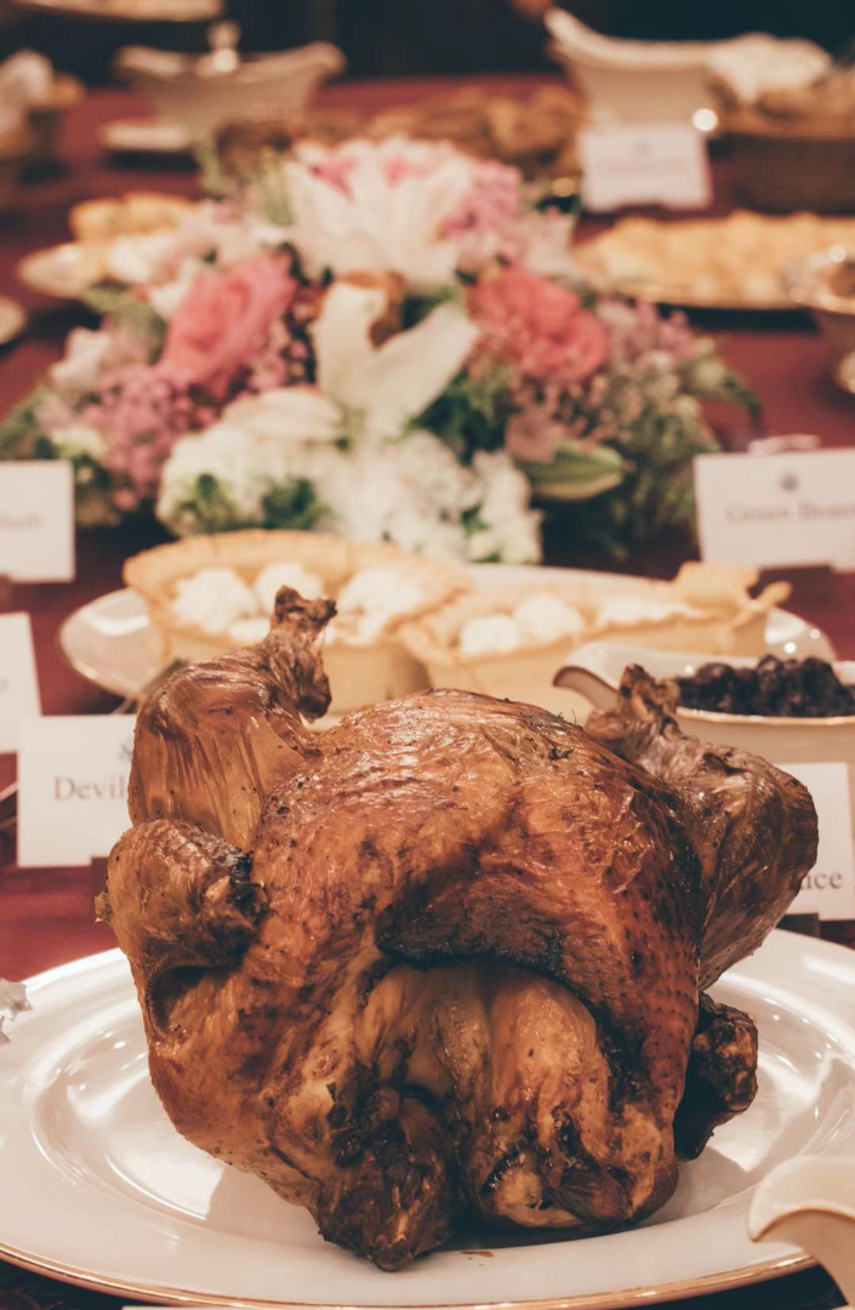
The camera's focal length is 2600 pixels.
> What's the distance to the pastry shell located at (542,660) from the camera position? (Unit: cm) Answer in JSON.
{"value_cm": 126}
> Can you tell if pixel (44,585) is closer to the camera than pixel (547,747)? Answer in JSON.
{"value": false}
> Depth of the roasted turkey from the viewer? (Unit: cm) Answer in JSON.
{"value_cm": 89}
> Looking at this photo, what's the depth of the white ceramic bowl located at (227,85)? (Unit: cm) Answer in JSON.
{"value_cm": 264}
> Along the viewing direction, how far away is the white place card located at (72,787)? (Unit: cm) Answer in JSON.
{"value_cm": 118}
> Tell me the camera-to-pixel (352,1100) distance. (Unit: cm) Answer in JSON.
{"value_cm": 87}
